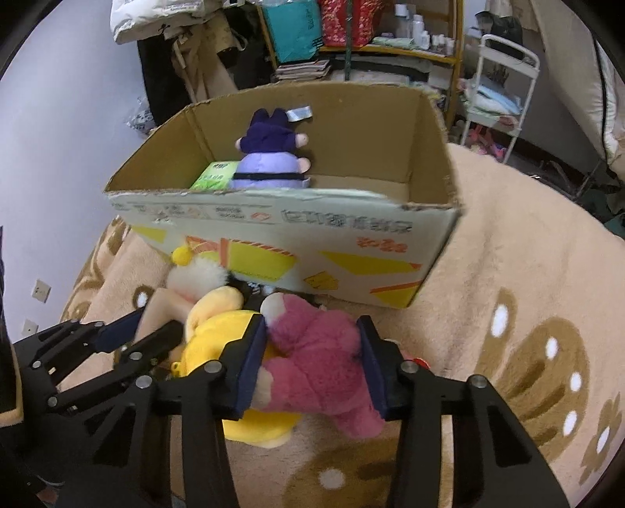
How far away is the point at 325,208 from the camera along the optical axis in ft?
0.313

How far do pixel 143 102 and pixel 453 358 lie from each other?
4.182 feet

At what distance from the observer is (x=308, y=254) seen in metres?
0.133

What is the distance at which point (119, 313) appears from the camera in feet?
0.699

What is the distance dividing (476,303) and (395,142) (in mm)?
160

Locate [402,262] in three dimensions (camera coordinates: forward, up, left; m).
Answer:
(0.117, -0.001, -0.046)

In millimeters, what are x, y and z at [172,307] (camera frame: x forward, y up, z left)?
(138, -31, 91)

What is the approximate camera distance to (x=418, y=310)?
177 mm

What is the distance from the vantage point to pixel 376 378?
7.5 cm

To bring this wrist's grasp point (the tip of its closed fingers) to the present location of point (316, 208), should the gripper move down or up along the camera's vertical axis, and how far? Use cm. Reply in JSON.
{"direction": "up", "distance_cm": 5.7}

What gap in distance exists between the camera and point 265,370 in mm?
98

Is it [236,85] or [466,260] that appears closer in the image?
[466,260]

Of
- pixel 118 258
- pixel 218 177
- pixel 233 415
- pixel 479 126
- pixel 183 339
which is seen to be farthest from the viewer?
pixel 479 126

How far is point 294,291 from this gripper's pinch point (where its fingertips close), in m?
0.065

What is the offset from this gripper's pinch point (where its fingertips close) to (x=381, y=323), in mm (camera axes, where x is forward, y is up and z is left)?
(49, -13, -53)

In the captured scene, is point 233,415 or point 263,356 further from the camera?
point 263,356

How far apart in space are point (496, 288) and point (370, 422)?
0.509 ft

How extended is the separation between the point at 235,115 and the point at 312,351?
0.231m

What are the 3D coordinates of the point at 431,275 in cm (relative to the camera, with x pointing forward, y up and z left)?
(18.8, -1.4, -10.3)

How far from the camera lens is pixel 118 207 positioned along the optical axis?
14.2 centimetres

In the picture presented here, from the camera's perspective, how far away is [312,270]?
15.0 centimetres

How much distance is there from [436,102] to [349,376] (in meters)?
0.970

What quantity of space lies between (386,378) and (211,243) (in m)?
0.134

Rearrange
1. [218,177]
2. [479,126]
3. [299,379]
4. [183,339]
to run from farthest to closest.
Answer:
[479,126] → [218,177] → [183,339] → [299,379]

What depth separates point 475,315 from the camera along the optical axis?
0.159m

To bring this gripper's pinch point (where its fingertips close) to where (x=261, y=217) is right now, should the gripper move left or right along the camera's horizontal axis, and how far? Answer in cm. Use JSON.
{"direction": "left", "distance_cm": 2.5}

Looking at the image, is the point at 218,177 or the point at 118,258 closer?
the point at 218,177
